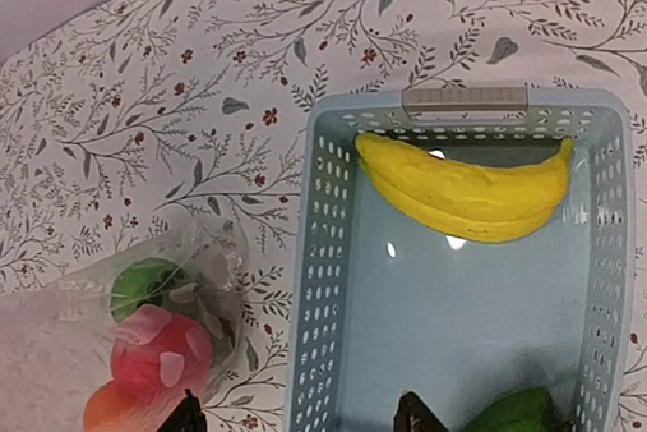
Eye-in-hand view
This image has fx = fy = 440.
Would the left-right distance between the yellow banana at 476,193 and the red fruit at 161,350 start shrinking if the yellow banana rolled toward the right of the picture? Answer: no
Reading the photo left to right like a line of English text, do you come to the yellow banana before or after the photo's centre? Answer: after
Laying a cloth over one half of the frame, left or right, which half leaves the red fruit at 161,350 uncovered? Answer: right
